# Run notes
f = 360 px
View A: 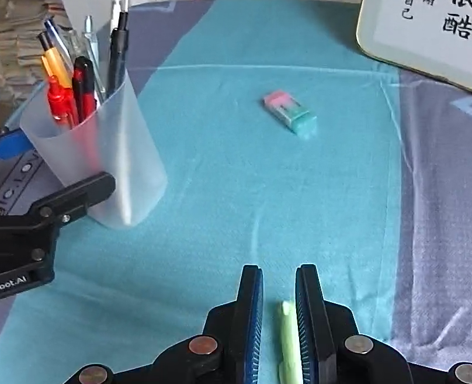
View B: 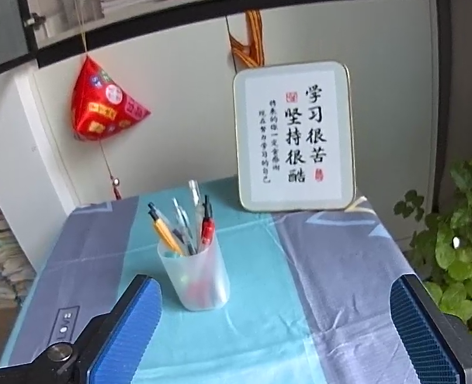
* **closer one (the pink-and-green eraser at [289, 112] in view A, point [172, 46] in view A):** The pink-and-green eraser at [289, 112] in view A
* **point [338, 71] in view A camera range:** 31.6 centimetres
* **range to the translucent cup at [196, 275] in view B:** 40.5 centimetres
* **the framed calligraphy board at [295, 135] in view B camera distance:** 56.6 centimetres
